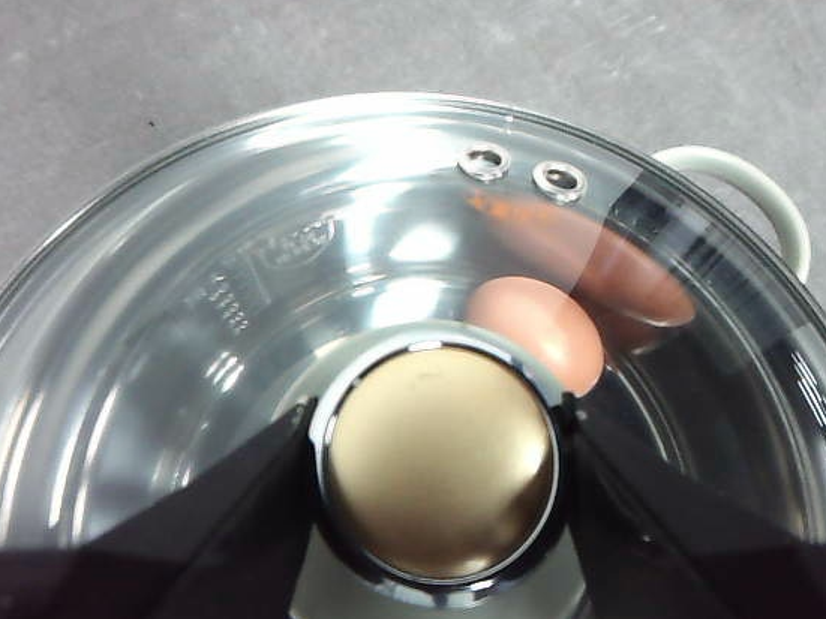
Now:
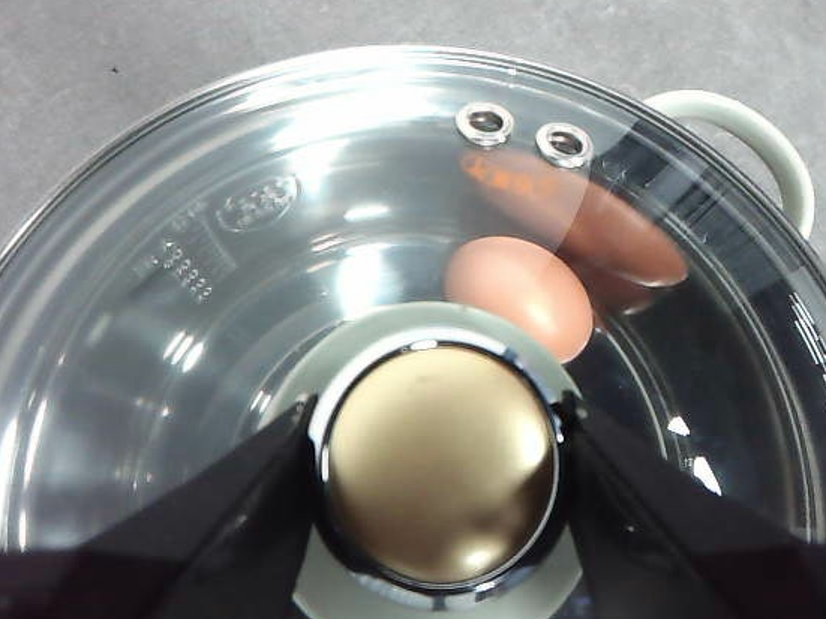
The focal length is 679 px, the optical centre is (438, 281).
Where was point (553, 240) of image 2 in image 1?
[567, 281]
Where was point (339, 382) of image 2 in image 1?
moved
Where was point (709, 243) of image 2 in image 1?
[714, 285]
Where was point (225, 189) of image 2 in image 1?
[268, 228]
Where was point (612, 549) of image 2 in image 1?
on the gripper
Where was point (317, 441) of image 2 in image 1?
moved
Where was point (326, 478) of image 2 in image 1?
moved
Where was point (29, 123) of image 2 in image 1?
[69, 172]
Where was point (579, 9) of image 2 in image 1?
[585, 73]
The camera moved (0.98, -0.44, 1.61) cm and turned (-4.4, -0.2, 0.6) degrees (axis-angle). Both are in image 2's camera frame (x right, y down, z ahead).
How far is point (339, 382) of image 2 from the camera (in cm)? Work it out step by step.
In image 1: it moved, so can't triangulate
Depth ~ 11.5 cm
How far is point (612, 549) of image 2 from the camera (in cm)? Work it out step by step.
In image 1: it moves with the camera, so can't triangulate
Depth ~ 10.5 cm
